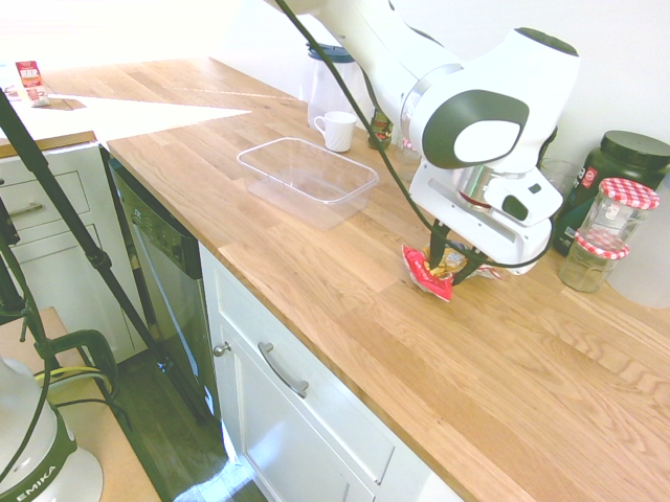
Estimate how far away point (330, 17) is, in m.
0.376
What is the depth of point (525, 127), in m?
0.396
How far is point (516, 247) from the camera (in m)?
0.494
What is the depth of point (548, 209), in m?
0.457
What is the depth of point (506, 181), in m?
0.460
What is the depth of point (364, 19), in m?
0.394
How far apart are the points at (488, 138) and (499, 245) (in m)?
0.170
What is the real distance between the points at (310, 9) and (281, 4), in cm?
2.2
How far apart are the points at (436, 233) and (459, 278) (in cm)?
7.4
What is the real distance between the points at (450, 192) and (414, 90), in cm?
18.2
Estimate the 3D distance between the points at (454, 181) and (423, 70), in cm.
15.0
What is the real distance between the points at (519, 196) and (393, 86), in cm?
18.6
